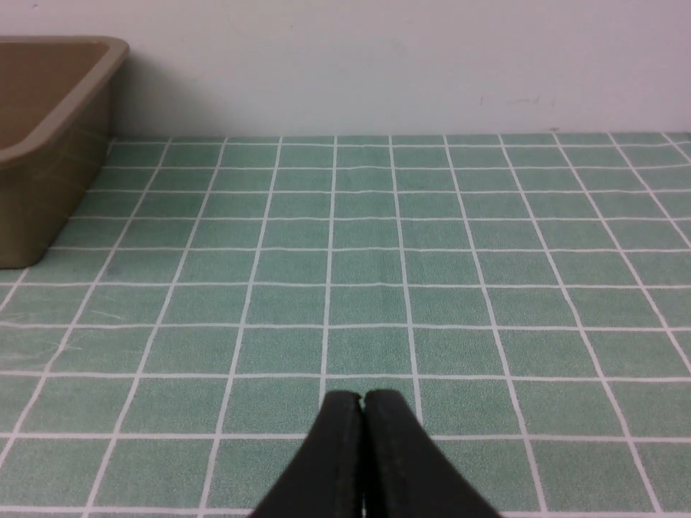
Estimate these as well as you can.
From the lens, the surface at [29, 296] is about 394 millimetres away.
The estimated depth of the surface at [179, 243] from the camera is 442 millimetres.
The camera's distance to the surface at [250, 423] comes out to 313 millimetres.
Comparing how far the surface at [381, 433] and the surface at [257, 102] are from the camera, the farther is the surface at [257, 102].
